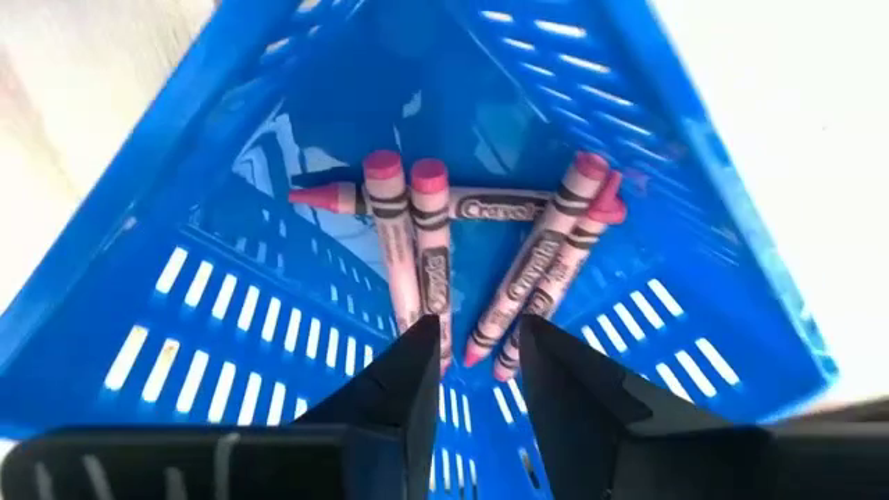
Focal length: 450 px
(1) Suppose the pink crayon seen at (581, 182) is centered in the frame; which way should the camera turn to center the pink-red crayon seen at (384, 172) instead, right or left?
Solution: left
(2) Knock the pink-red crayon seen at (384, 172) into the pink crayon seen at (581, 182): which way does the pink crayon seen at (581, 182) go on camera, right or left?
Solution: right
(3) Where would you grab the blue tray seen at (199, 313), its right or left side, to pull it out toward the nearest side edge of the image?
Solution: left
